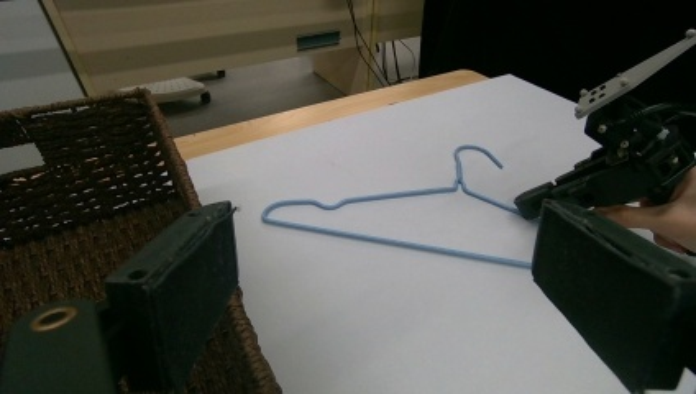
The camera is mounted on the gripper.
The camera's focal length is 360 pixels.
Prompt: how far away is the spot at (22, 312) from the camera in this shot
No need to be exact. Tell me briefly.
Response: Somewhere near 27 cm.

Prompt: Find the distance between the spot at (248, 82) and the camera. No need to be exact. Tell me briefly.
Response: About 203 cm.

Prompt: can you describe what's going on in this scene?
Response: a blue clothes hanger lies on a white-covered table with wooden edging, and a dark brown woven basket sits on the left. a hand is holding a black gripper device at the right, near the hanger. the dark jaws of another gripper are in the foreground, with furniture and cables in the background.

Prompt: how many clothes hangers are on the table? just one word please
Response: one

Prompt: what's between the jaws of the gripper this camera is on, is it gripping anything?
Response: nothing, its jaws are open

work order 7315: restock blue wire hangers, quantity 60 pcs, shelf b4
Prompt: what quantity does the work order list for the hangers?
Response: the work order lists 60 pcs.

